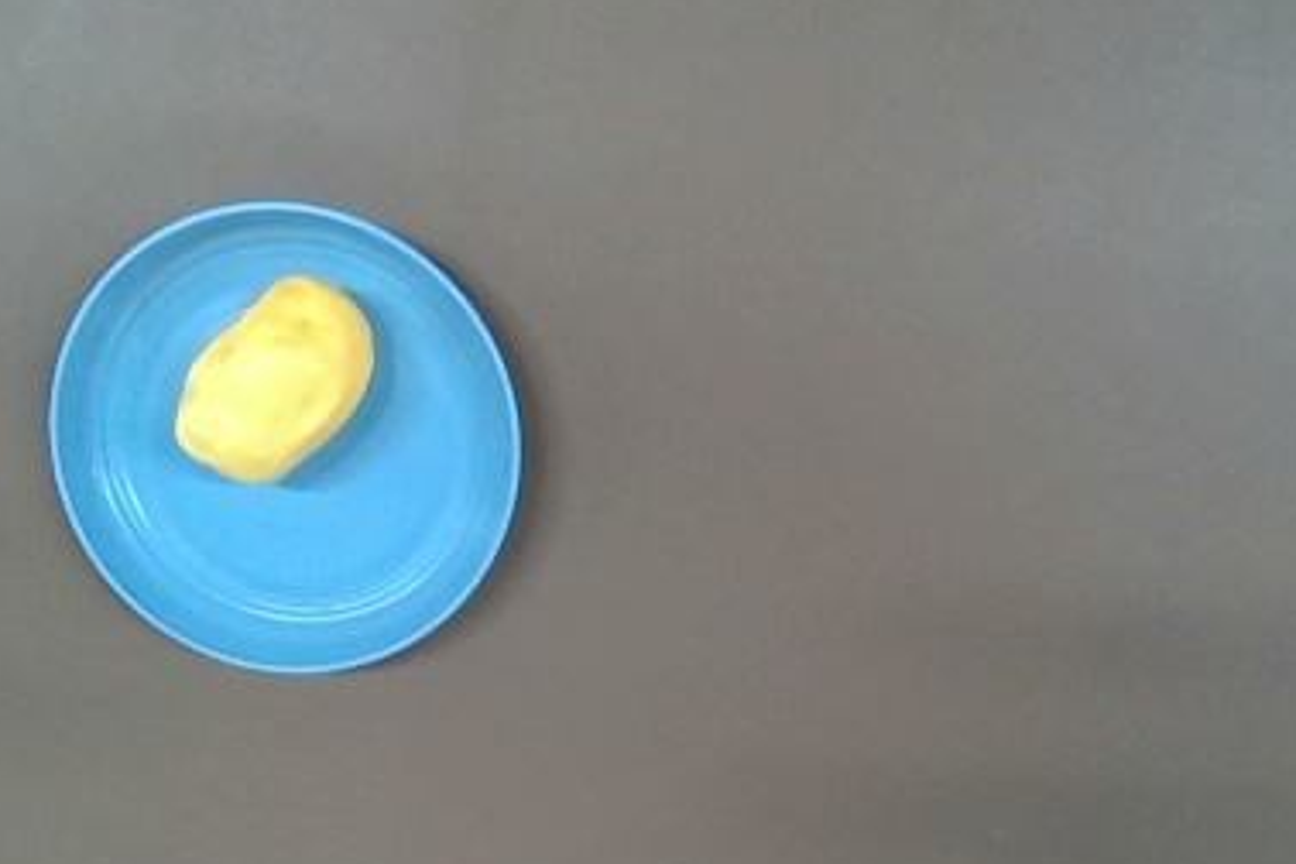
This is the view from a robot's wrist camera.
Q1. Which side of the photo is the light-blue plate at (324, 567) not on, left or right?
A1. right

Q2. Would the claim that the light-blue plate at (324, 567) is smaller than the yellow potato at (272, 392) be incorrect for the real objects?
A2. yes

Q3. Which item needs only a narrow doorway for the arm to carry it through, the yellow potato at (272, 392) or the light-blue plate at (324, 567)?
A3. the yellow potato

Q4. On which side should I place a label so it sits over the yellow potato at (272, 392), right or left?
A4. left

